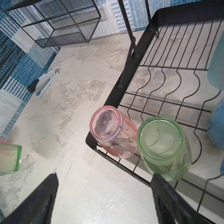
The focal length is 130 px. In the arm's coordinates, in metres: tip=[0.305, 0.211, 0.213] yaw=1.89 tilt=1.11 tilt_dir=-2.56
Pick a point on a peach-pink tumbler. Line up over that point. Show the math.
Peach-pink tumbler: at (113, 132)
Going straight down, the gripper lands at: (152, 193)
Error right in the picture ≈ -0.027 m
Error up in the picture ≈ 0.077 m
Picture right, in the arm's axes = (cos(yaw), sin(yaw)) = (cos(1.89), sin(1.89)) = (-0.314, 0.949)
Picture up, in the arm's axes = (-sin(yaw), cos(yaw)) = (-0.949, -0.314)
Move = error right * picture right + error up * picture up = -0.027 * (-0.314, 0.949) + 0.077 * (-0.949, -0.314) = (-0.065, -0.050) m
Target = tip + move = (0.305, 0.211) + (-0.065, -0.050) = (0.240, 0.161) m
Length of the move = sqrt((-0.065)^2 + (-0.050)^2) = 0.082 m
Already lined up (within 0.02 m)? 0.082 >= 0.02, so no
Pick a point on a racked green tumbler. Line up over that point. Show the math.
Racked green tumbler: at (164, 143)
Going straight down, the gripper lands at: (152, 193)
Error right in the picture ≈ 0.045 m
Error up in the picture ≈ 0.049 m
Picture right, in the arm's axes = (cos(yaw), sin(yaw)) = (cos(1.89), sin(1.89)) = (-0.314, 0.949)
Picture up, in the arm's axes = (-sin(yaw), cos(yaw)) = (-0.949, -0.314)
Move = error right * picture right + error up * picture up = 0.045 * (-0.314, 0.949) + 0.049 * (-0.949, -0.314) = (-0.061, 0.027) m
Target = tip + move = (0.305, 0.211) + (-0.061, 0.027) = (0.244, 0.238) m
Length of the move = sqrt((-0.061)^2 + 0.027^2) = 0.067 m
Already lined up (within 0.02 m)? 0.067 >= 0.02, so no
